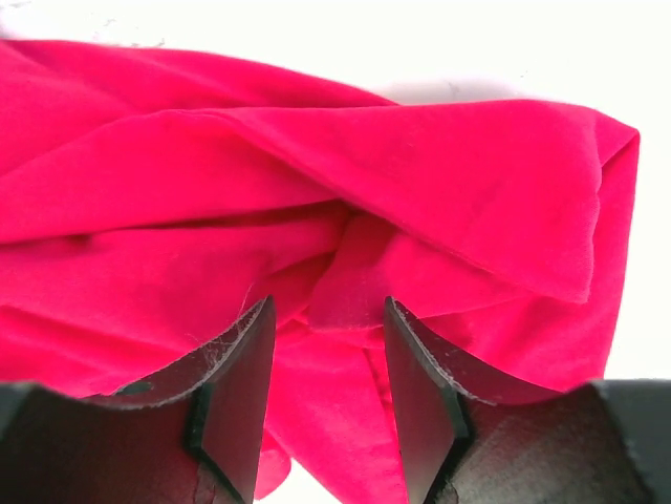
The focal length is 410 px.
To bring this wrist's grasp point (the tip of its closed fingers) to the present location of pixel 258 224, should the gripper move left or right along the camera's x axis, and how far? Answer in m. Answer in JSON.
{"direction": "left", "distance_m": 0.026}

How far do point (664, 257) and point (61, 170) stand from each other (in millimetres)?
285

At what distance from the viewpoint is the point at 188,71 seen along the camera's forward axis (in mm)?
149

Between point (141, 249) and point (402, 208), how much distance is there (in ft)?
0.29

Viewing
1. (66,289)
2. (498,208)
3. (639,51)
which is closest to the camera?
(66,289)

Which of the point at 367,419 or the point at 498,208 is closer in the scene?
the point at 498,208

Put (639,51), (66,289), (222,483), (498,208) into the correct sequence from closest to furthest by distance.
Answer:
(222,483)
(66,289)
(498,208)
(639,51)

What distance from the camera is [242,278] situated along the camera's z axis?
147 mm

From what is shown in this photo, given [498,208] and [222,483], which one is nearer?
[222,483]

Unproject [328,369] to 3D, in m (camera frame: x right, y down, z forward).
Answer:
(-0.002, 0.058, 0.204)

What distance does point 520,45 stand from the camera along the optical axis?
0.18m

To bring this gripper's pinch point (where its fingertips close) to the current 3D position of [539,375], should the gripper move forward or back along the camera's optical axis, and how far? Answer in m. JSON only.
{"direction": "forward", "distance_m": 0.043}

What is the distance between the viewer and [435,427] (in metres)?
0.07

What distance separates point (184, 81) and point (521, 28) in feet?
0.46

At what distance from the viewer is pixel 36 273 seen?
128 mm

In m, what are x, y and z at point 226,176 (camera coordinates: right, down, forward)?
(-0.037, -0.026, 0.141)

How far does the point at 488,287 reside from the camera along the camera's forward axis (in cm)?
16.0

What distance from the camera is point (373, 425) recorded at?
0.726ft

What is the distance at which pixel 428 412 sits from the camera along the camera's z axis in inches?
3.15

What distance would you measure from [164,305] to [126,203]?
0.04m

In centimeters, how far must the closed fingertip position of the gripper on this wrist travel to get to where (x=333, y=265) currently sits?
2.0

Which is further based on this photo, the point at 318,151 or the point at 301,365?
the point at 301,365

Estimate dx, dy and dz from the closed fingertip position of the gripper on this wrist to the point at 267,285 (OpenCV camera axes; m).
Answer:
(-0.023, -0.009, 0.006)

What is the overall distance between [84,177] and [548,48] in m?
0.19

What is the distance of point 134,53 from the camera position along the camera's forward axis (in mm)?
148

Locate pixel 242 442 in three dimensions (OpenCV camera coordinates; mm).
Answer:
(-21, 44, 94)

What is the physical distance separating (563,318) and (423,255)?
8.3 cm
